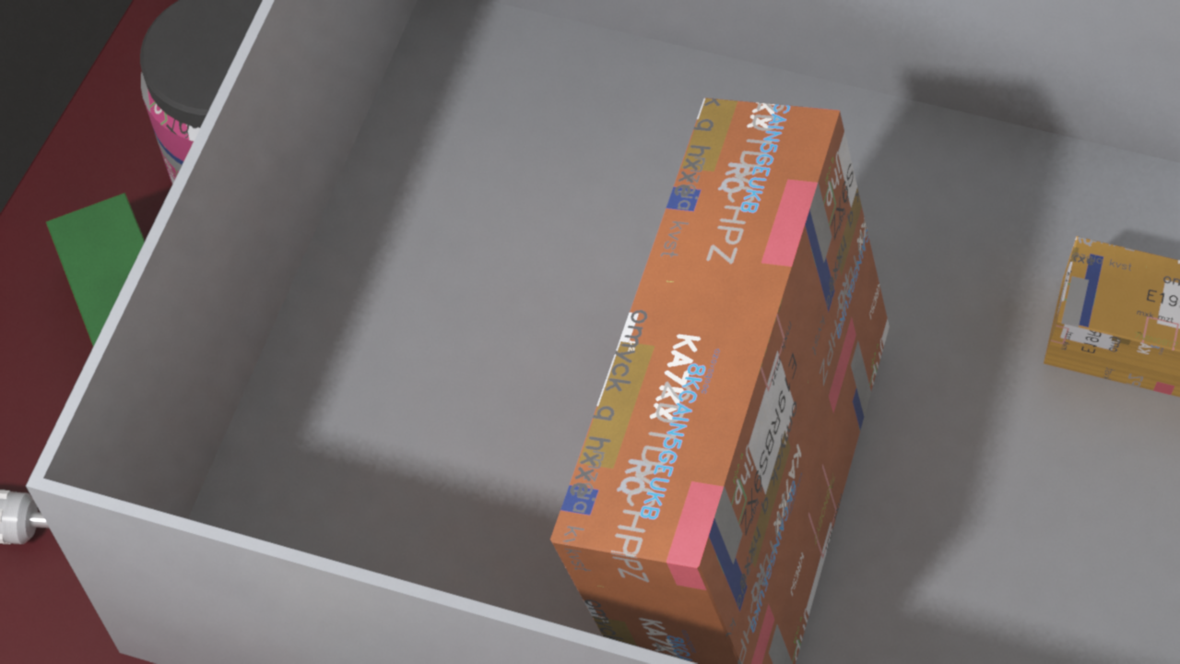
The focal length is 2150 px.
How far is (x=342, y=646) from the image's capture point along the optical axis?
0.862m

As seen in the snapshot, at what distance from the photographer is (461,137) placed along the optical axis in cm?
109.5

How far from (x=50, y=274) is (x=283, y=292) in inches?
4.71

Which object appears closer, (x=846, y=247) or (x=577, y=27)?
(x=846, y=247)

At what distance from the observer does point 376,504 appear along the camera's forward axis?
993mm

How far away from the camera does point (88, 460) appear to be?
0.856m

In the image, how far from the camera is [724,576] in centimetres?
81.8

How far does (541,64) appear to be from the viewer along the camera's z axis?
1118 mm

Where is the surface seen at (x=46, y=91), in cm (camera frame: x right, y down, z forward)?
(-31.8, -14.1, 125.7)

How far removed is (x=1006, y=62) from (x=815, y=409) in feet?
0.797

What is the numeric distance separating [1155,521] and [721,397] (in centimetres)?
26.7

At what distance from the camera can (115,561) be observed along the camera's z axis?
85.7 centimetres

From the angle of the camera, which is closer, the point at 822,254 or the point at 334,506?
the point at 822,254

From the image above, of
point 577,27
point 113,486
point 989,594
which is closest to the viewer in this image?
point 113,486

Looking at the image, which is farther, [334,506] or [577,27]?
[577,27]

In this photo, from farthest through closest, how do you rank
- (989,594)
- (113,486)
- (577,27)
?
(577,27)
(989,594)
(113,486)

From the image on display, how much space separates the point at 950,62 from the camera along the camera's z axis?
3.499ft

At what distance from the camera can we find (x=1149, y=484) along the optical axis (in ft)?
3.248

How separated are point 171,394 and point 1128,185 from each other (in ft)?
1.585

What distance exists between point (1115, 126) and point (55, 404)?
537 mm

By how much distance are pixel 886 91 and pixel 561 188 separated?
0.175 m

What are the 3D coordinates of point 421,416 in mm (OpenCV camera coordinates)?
(-79, 40, 1015)

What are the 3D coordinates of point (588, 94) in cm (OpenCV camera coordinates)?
(-0.1, -12.2, 110.7)
